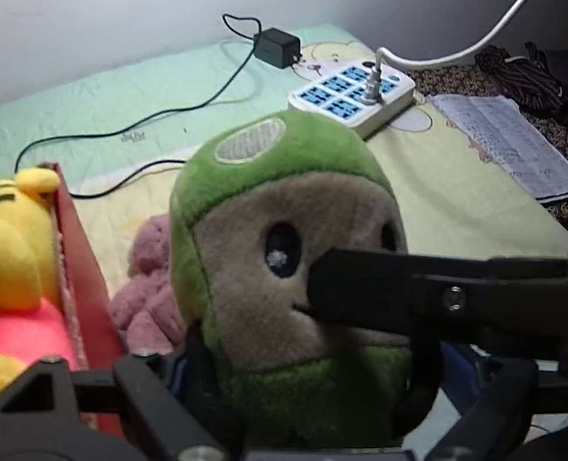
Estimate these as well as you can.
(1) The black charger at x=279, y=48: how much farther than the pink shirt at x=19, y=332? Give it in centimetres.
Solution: approximately 40.0cm
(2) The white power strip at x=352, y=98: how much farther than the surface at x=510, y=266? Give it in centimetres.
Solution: approximately 41.1cm
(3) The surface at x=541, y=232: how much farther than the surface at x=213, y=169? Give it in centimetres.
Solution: approximately 27.3cm
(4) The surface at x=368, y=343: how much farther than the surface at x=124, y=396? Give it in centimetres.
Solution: approximately 2.7cm
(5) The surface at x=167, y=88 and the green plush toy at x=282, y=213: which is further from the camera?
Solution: the surface at x=167, y=88
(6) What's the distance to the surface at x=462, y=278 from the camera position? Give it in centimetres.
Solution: approximately 7.9cm
